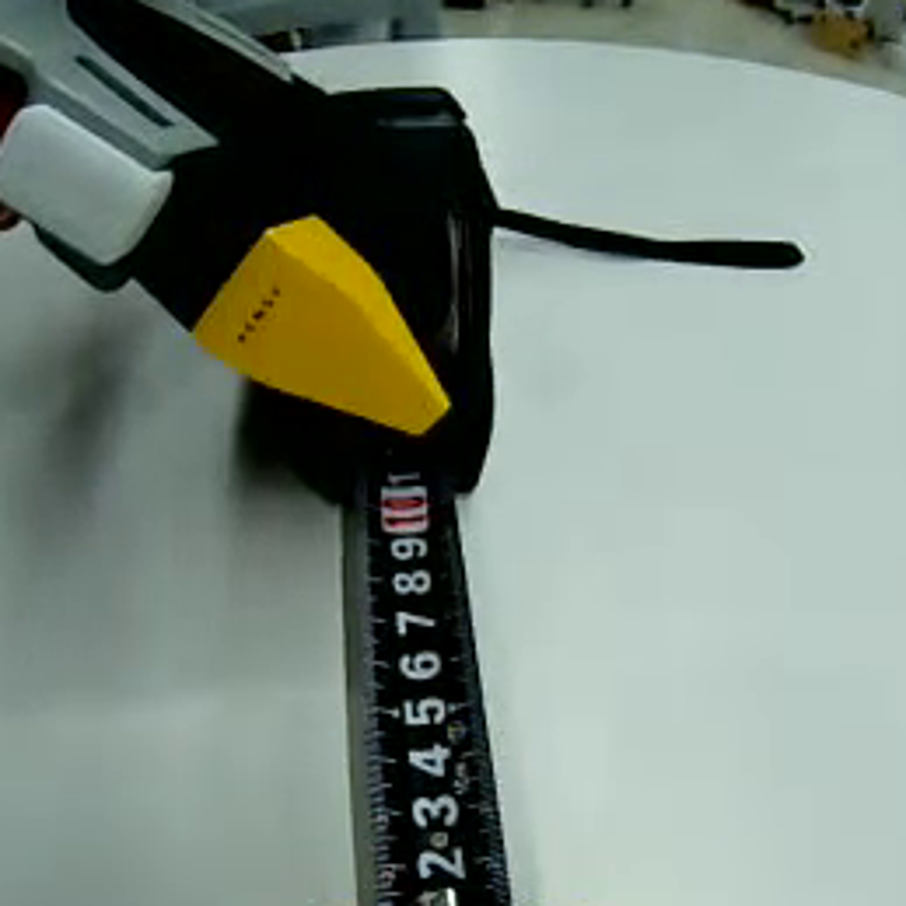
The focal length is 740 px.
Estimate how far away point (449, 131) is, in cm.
14.3
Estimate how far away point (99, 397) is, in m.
0.214
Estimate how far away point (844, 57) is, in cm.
284.6
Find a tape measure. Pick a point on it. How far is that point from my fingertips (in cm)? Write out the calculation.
Where the fingertips would meet: at (478, 891), depth ≈ 12.5 cm
Tape measure: at (442, 904), depth ≈ 11.0 cm
Forward = object depth − fingertip depth = 11.0 − 12.5 = -1.5 cm
Right of the fingertips ≈ -0.6 cm
Down from the fingertips ≈ -0.5 cm
Straight-line distance = √(forward² + right² + down²) = √((-1.5)² + (-0.6)² + (-0.5)²) = 1.7 cm
